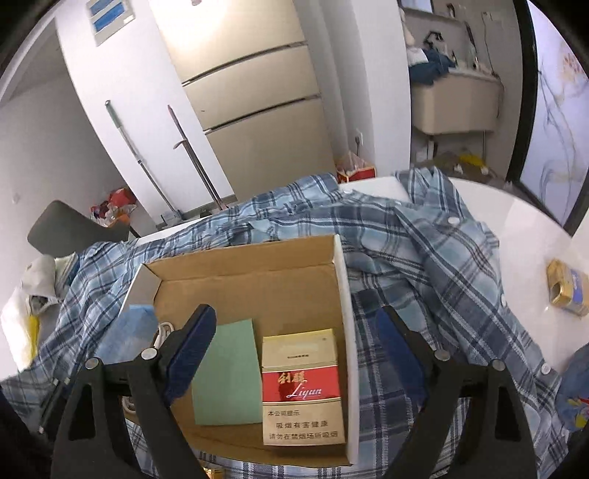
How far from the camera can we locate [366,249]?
0.219 meters

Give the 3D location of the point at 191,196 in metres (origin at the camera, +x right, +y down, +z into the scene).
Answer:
(-0.798, -0.382, 1.613)

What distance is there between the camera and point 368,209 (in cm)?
22.3

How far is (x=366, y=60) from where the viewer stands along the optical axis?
0.728m

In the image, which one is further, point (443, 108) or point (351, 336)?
point (443, 108)

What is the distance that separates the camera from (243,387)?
15.6cm

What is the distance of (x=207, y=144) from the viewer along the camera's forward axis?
1331 mm

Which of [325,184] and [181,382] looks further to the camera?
[325,184]

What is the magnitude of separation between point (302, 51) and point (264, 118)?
338 millimetres

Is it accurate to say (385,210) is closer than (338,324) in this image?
No

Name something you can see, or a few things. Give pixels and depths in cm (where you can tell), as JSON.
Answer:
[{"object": "desk", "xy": [533, 228]}, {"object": "green card", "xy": [226, 372], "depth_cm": 16.5}, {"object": "cigarette pack", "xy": [300, 387], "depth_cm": 13.5}]

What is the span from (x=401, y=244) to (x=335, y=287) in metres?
0.074

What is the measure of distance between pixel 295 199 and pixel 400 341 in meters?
0.262

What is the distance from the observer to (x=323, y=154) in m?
1.002

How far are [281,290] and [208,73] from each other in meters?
0.903

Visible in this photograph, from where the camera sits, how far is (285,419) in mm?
121

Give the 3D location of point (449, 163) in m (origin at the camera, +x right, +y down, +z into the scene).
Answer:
(1.288, -0.685, 1.454)

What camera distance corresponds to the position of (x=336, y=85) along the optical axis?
1174 mm
